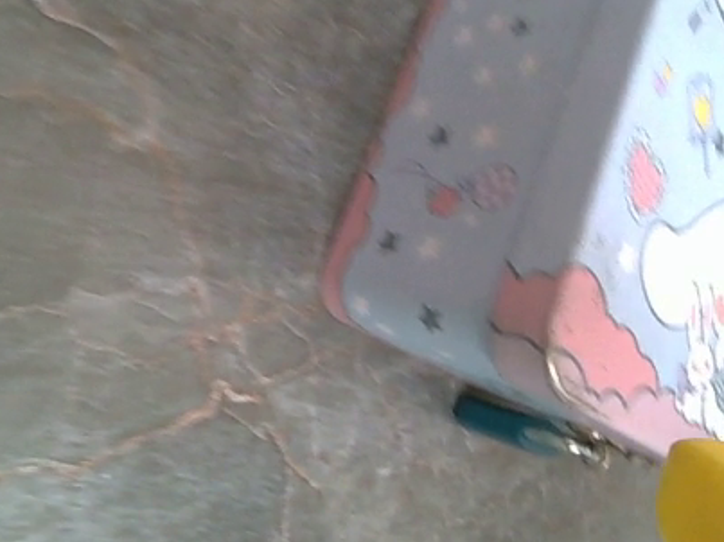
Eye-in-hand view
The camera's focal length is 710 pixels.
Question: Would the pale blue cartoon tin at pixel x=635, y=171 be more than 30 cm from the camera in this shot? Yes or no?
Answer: No

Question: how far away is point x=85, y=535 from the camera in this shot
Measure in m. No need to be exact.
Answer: 0.16 m

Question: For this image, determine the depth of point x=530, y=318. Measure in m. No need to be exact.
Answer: 0.14 m

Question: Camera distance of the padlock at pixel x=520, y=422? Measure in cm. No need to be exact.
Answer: 22 cm

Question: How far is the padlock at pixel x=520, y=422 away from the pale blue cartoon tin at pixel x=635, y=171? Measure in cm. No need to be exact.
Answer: 10 cm

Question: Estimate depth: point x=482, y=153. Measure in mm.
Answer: 168 mm

